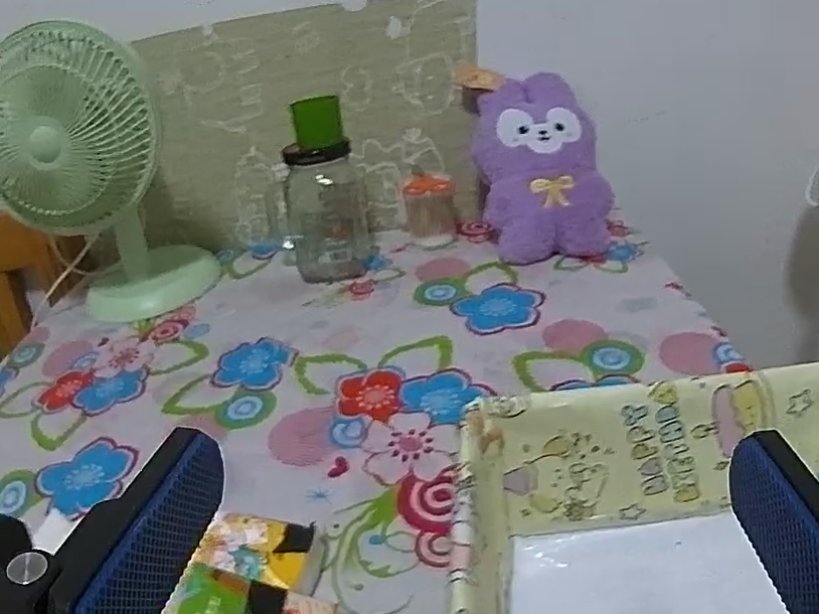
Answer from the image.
The round mint-green desk fan at pixel (63, 112) lies at a distance from the box at pixel (600, 489) of about 20.8 inches.
From the lens, the fuzzy purple plush rabbit at pixel (549, 202) is about 24.6 inches away.
The fuzzy purple plush rabbit at pixel (549, 202) is approximately 4.6 inches in width.
Comparing the round mint-green desk fan at pixel (63, 112) with the box at pixel (600, 489), the nearer to the camera is the box.
